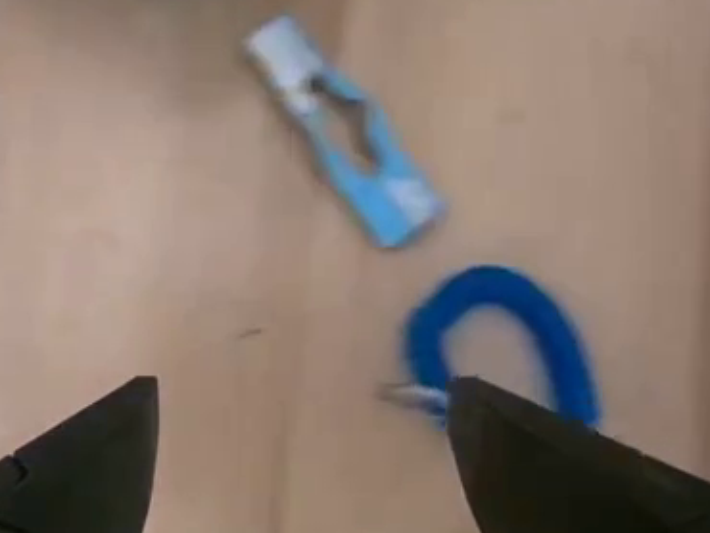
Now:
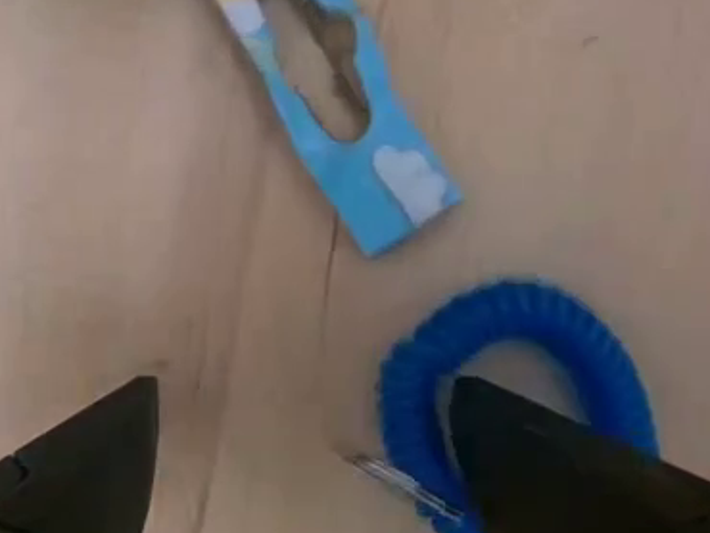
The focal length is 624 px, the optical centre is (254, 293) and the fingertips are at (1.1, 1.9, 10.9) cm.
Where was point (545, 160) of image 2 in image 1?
[498, 183]
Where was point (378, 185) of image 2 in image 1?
[391, 203]
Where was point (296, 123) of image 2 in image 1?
[335, 167]
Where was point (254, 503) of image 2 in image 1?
[318, 429]
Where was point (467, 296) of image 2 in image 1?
[456, 277]
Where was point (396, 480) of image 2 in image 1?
[416, 398]
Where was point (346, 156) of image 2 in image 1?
[368, 186]
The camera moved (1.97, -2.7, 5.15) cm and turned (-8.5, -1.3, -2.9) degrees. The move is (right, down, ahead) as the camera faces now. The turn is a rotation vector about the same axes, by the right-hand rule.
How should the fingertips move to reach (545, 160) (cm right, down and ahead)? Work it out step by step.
Match in image 1: (498, 183)
Lens distortion: small
Without the rotation = (498, 183) rotated by (8.5, 1.3, 2.9) degrees = (532, 96)
Shift in y = 96 − 160 = -64 px
Pixels from centre = 96 − 293 = -197 px
Depth = (focal length × move down − pixels from centre × move ahead) / shift = (624 × (-2.7) − (-197) × 5.15) / (-64) = (-1684.8 − (-1014.55)) / (-64) = -670.25 / (-64) = 10.5 cm
Right of the camera = (x − centre x) × depth / focal length = (545 − 254) × 10.5 / 624 = 4.9 cm
Down from the camera = (y − centre y) × depth / focal length = (160 − 293) × 10.5 / 624 = -2.2 cm
Offset = (right, down, depth) − fingertips = (4.9, -2.2, 10.5) − (1.1, 1.9, 10.9) = (3.8, -4.1, -0.4) cm
Between the fingers? no
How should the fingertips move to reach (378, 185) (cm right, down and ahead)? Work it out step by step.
Match in image 1: (391, 203)
Lens distortion: small
Without the rotation = (391, 203) rotated by (8.5, 1.3, 2.9) degrees = (418, 113)
Shift in y = 113 − 185 = -72 px
Pixels from centre = 113 − 293 = -180 px
Depth = (focal length × move down − pixels from centre × move ahead) / shift = (624 × (-2.7) − (-180) × 5.15) / (-72) = (-1684.8 − (-927)) / (-72) = -757.8 / (-72) = 10.5 cm
Right of the camera = (x − centre x) × depth / focal length = (378 − 254) × 10.5 / 624 = 2.1 cm
Down from the camera = (y − centre y) × depth / focal length = (185 − 293) × 10.5 / 624 = -1.8 cm
Offset = (right, down, depth) − fingertips = (2.1, -1.8, 10.5) − (1.1, 1.9, 10.9) = (1.0, -3.7, -0.4) cm
Between the fingers? no
